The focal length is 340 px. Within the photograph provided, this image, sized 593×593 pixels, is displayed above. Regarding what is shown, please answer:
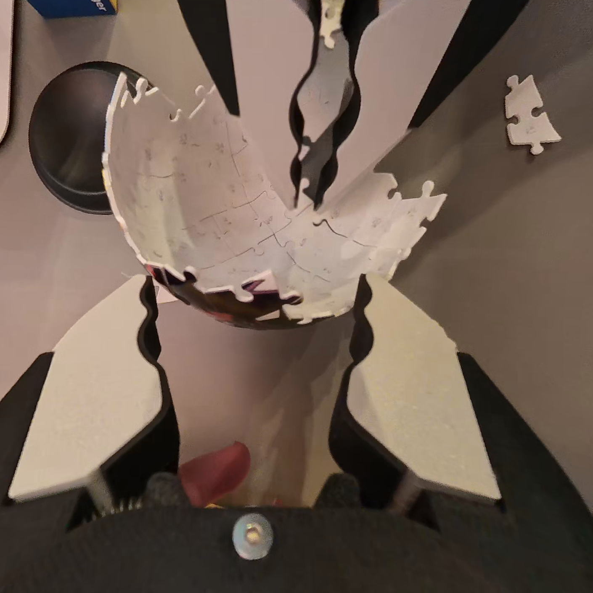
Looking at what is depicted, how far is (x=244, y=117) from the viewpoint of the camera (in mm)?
123

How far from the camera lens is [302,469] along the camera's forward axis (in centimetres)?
22.1

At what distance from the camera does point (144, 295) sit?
105mm

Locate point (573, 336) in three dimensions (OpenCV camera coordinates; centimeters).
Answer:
(16.5, 2.5, 22.9)

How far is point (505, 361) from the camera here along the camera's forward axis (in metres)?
0.23

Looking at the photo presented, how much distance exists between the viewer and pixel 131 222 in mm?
125

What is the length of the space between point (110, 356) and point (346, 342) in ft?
0.52

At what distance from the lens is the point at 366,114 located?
0.398 feet

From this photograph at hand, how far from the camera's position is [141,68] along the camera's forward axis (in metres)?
0.20

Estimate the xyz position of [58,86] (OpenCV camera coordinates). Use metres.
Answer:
(-0.140, -0.123, 0.184)

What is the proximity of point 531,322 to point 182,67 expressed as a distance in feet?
0.87

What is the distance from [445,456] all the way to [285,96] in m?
0.11

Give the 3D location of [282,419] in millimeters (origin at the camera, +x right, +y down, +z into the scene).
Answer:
(-11, 80, 218)

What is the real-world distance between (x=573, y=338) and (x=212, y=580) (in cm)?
25.7

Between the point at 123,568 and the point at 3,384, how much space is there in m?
0.24

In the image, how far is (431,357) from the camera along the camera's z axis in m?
0.09

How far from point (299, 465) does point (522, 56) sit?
28.0 cm

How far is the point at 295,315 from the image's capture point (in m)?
0.12
